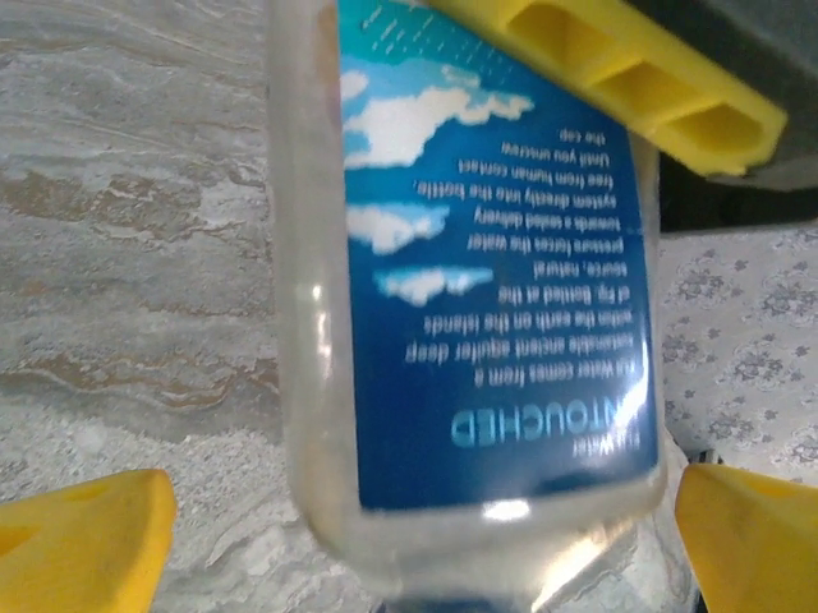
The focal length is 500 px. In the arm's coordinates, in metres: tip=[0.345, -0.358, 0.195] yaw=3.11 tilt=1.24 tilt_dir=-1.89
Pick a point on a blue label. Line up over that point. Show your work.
Blue label: at (486, 281)
Spot straight below the gripper: (422, 495)
Gap right in the image ≈ -0.027 m (measured parallel to the ground, though from here the point appears right of the landing spot)
Gap up in the image ≈ 0.007 m
Image right, in the arm's axes = (cos(yaw), sin(yaw)) = (cos(3.11), sin(3.11)) = (-1.000, 0.032)
Image up, in the arm's axes = (-sin(yaw), cos(yaw)) = (-0.032, -1.000)
Move = gap right × image right + gap up × image up = -0.027 × (-1.000, 0.032) + 0.007 × (-0.032, -1.000) = (0.027, -0.008) m
Goal = tip + move = (0.345, -0.358) + (0.027, -0.008) = (0.372, -0.366) m
Distance to move = √(0.027² + (-0.008)²) = 0.028 m
Lined up before the move (within 0.02 m)? 0.028 ≥ 0.02, so no
